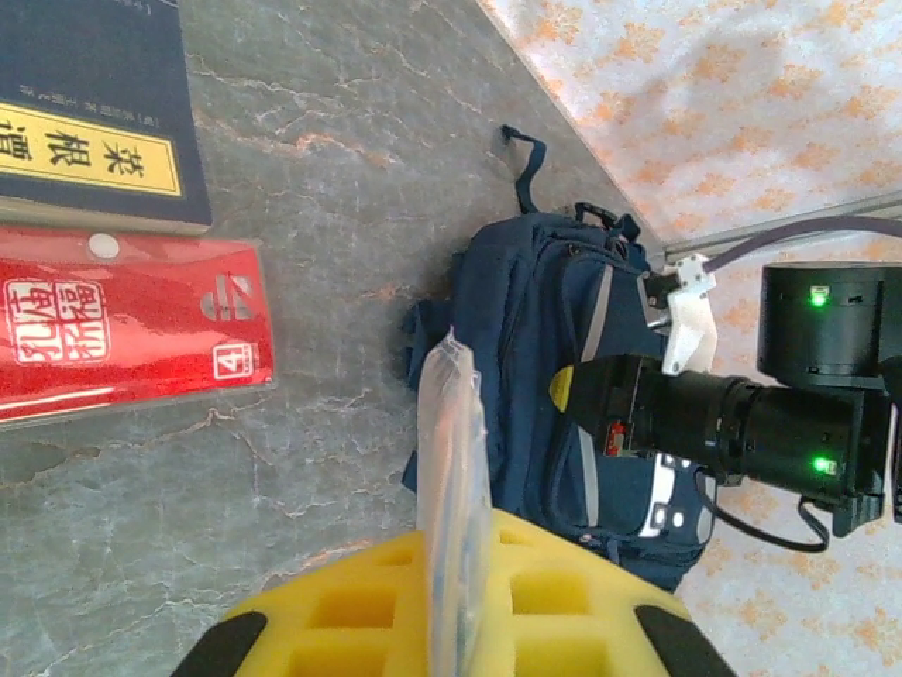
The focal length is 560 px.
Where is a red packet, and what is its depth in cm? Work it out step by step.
Position in the image: (117, 318)
Edges: (137, 234), (137, 402)
Size in the image = 402 - 234 = 168 px
Physical size ~ 7.9 cm
Depth = focal length * physical size / size in the image = 560 * 7.9 / 168 = 26.3 cm
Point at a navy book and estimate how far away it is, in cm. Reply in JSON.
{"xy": [99, 141], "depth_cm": 24.8}
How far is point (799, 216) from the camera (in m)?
0.837
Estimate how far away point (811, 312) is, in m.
0.271
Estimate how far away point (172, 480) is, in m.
0.267
